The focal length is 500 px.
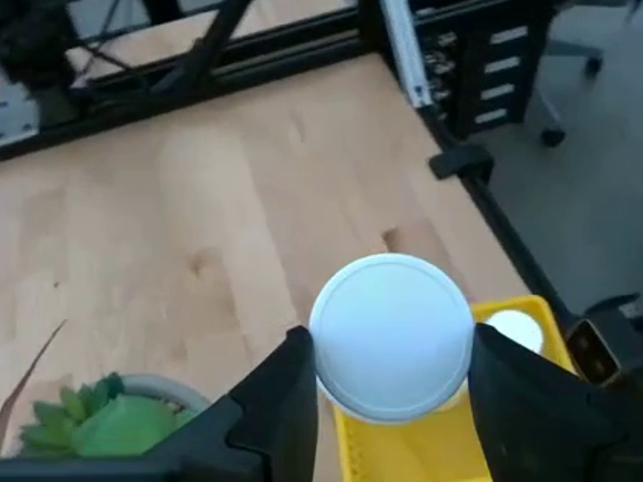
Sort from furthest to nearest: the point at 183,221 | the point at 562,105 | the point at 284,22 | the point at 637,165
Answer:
the point at 562,105 > the point at 637,165 > the point at 284,22 > the point at 183,221

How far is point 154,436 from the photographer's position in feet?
0.69

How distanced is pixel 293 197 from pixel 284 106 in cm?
13.5

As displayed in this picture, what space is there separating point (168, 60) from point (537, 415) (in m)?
0.62

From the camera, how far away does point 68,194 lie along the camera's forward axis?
1.727ft

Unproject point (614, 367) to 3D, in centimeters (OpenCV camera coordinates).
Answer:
(19.4, 8.4, 31.6)

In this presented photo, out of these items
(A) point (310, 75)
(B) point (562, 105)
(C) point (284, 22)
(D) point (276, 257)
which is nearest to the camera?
(D) point (276, 257)

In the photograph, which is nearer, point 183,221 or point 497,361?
point 497,361

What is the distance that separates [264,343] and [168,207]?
184mm

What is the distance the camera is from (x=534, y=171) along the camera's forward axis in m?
1.53

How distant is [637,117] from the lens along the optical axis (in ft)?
5.33

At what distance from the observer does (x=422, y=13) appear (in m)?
0.60

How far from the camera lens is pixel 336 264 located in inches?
17.20

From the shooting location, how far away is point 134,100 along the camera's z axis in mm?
570

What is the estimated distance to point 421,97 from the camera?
1.773ft

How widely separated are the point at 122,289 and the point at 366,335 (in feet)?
1.28

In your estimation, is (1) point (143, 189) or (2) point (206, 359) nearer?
(2) point (206, 359)

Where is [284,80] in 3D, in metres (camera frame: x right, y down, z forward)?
(-0.043, -0.189, 0.595)

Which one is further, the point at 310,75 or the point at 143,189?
the point at 310,75

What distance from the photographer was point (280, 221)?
47.2cm

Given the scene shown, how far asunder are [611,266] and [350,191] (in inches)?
44.82

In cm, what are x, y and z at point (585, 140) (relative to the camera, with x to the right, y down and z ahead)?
(86.2, -32.8, 158.8)

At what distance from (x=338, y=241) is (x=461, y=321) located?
13.60 inches
